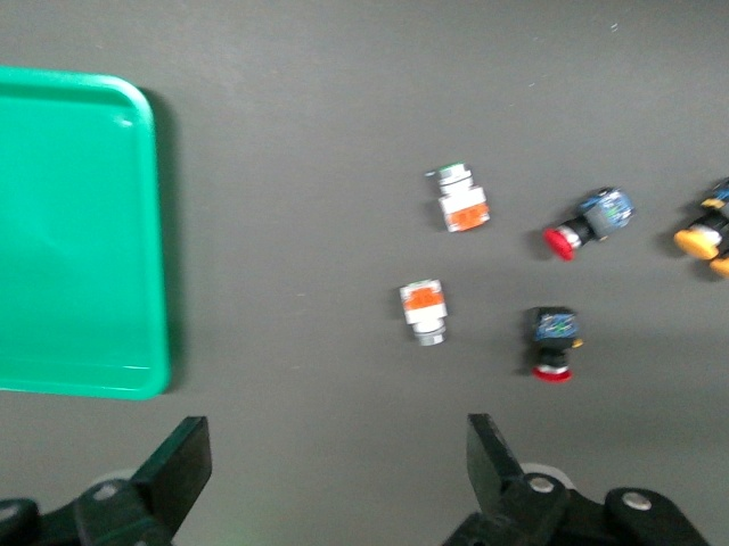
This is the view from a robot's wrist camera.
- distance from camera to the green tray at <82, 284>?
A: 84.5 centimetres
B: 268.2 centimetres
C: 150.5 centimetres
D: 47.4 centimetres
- D
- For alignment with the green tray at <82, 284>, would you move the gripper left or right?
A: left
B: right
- A
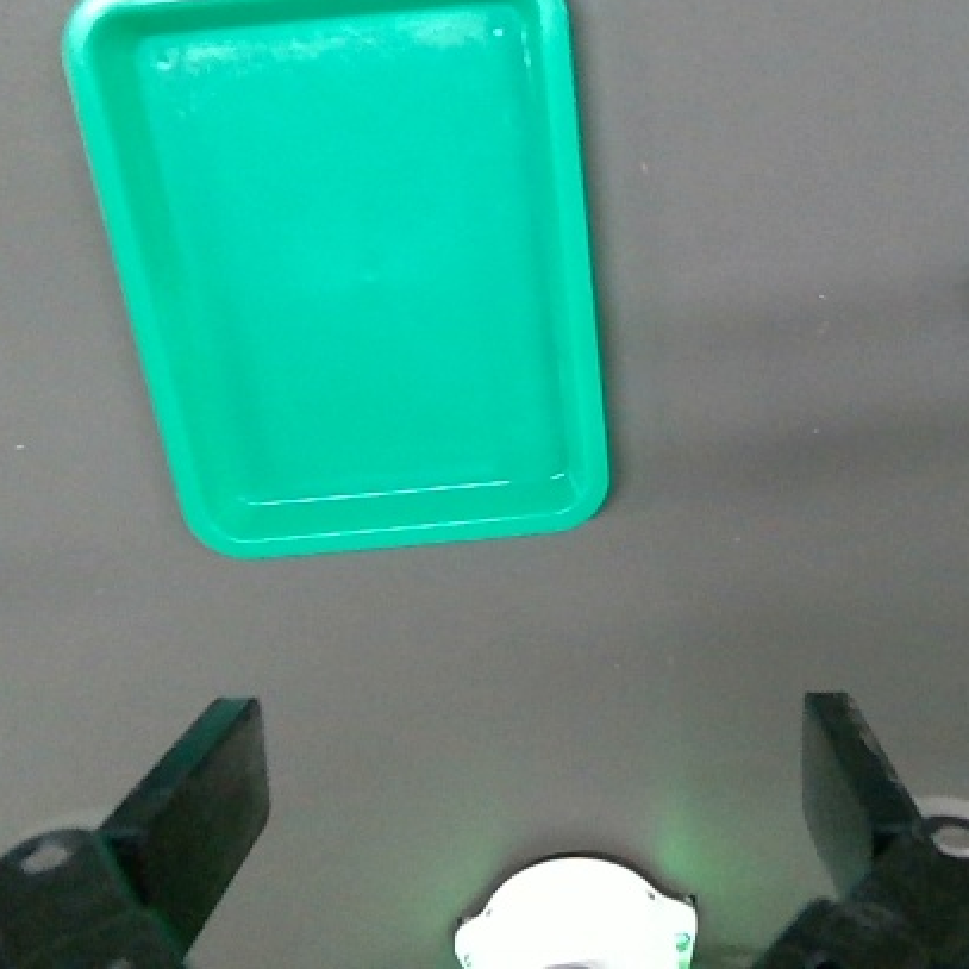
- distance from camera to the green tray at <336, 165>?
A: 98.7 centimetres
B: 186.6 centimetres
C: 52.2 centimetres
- C
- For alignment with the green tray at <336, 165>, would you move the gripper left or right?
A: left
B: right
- A
